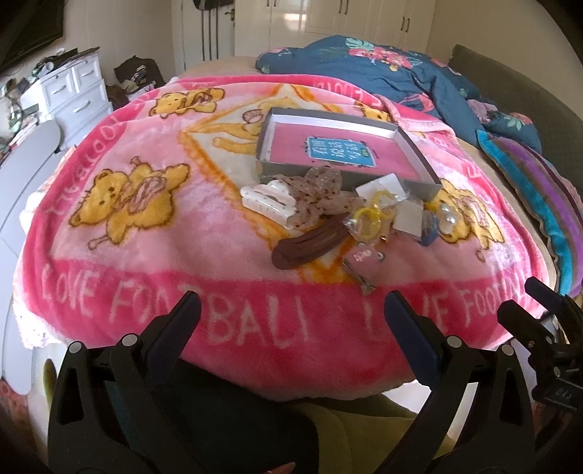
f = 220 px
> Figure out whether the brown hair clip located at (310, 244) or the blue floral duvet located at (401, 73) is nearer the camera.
The brown hair clip.
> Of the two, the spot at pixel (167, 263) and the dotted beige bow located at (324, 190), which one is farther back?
The dotted beige bow located at (324, 190).
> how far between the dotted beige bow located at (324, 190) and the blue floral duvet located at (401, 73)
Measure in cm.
About 63.0cm.
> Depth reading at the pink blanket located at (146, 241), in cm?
About 22.6cm.
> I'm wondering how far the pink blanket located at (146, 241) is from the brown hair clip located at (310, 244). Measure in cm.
About 19.3cm.
